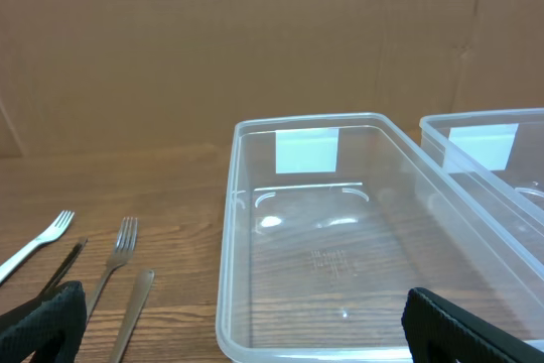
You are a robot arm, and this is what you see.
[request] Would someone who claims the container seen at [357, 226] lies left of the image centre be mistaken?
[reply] yes
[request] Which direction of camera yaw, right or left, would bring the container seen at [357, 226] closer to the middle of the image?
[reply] right
